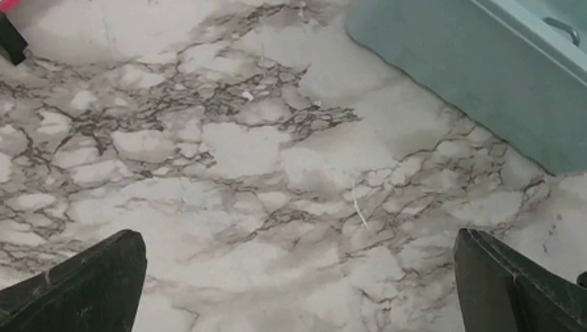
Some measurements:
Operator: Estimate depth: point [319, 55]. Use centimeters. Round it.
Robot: Maybe 45 centimeters.
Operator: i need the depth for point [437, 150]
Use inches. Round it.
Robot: I'd say 18 inches.
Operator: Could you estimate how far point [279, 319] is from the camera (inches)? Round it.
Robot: Estimated at 15 inches.
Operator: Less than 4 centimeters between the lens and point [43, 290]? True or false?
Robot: False.
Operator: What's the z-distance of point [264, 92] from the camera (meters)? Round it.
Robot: Estimated at 0.43 meters.
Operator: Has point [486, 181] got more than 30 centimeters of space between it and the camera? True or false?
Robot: True.
